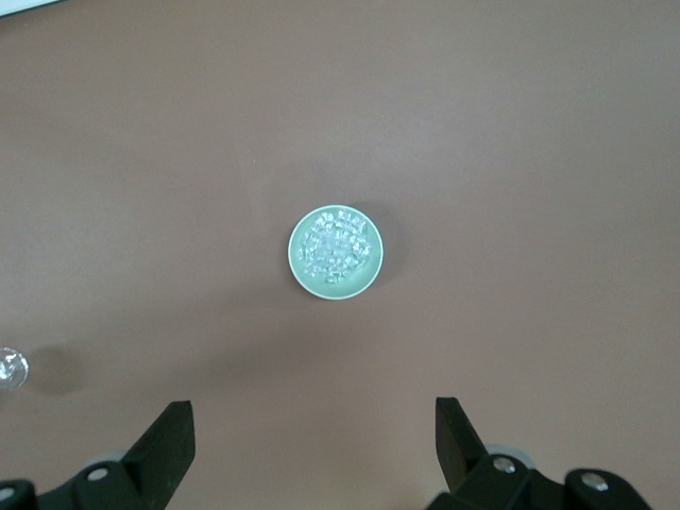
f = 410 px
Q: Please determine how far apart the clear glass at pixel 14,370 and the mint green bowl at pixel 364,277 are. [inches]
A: 23.0 inches
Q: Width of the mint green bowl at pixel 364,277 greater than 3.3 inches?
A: yes
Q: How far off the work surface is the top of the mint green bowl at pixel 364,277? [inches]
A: 1.5 inches
